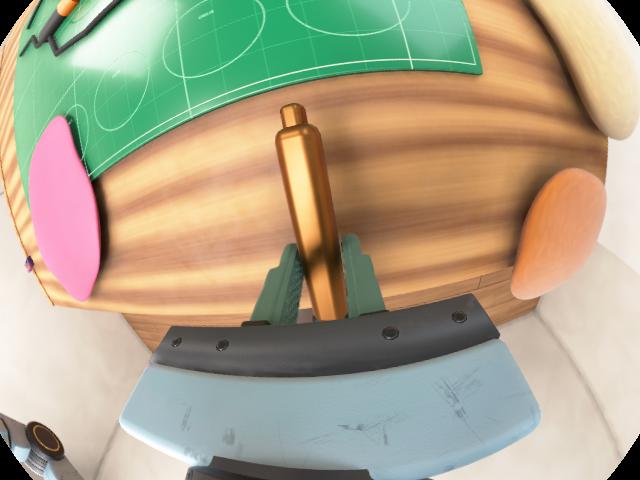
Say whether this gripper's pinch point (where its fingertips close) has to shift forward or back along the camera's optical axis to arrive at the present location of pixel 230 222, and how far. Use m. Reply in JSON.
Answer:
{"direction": "forward", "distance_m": 0.027}

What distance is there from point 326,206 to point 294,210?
17mm

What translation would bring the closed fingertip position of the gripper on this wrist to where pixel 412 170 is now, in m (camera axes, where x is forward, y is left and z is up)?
(0.003, -0.068, 0.060)

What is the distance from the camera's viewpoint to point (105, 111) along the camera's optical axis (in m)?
0.121

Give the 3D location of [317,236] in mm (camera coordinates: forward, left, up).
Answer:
(122, 1, 2)

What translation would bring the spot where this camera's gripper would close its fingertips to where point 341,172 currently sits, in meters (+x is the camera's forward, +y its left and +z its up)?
(0.007, -0.014, 0.057)

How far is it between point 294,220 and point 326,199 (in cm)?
2.1

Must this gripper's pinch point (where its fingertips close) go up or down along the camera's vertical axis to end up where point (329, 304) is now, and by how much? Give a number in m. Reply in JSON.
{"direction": "down", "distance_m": 0.033}

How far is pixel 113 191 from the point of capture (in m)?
0.166

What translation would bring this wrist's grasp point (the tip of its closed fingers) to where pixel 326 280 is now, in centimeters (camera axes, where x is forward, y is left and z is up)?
(-2.0, -0.2, -1.6)

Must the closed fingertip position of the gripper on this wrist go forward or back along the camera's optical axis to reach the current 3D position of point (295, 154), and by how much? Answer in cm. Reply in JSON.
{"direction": "back", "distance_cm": 4.6}

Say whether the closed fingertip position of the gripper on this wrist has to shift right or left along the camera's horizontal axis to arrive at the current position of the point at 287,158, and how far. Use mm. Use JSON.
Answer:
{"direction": "left", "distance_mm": 18}

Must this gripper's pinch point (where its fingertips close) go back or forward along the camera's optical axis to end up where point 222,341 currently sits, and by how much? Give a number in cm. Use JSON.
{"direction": "back", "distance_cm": 9.1}

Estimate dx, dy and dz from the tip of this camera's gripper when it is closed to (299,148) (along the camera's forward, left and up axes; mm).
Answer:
(-48, 12, 53)

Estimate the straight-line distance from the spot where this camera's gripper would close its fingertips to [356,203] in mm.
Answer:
47

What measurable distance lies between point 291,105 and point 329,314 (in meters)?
0.127

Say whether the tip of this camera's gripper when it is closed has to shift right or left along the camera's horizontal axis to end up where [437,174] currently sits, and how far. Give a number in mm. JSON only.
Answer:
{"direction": "right", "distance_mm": 90}

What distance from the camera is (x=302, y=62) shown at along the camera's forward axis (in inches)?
4.62

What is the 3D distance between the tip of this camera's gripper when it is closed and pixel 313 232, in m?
0.034

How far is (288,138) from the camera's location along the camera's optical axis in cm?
10.4
